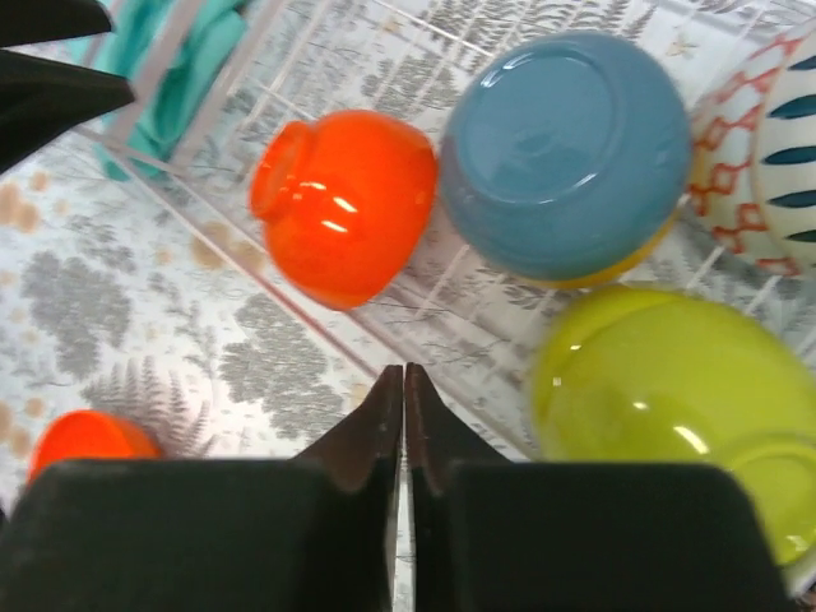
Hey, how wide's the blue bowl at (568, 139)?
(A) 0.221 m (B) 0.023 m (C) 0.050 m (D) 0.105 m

(D) 0.105 m

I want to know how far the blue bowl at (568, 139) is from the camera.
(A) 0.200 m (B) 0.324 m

(A) 0.200 m

